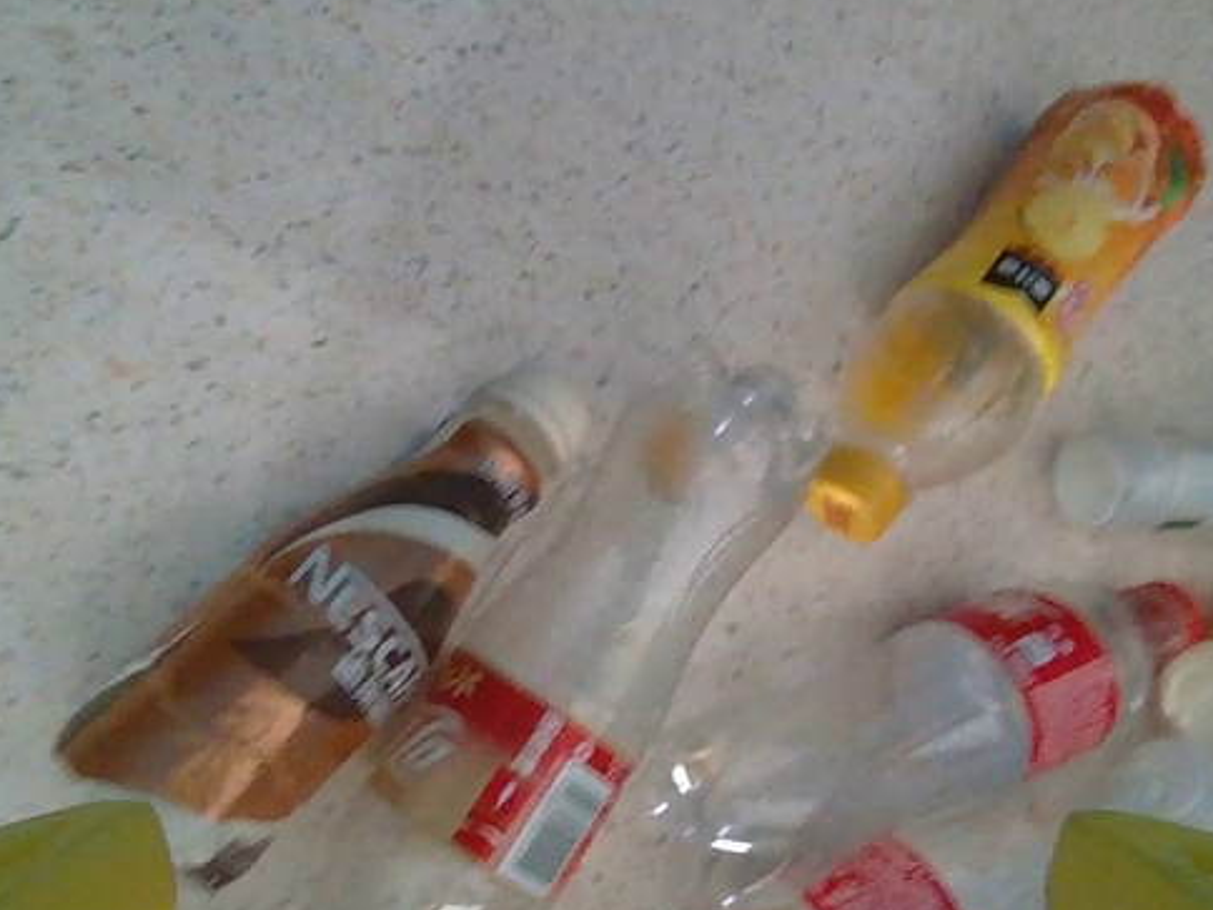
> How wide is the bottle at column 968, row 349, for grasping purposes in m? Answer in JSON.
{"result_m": 0.054}
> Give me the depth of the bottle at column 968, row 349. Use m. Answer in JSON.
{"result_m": 0.317}
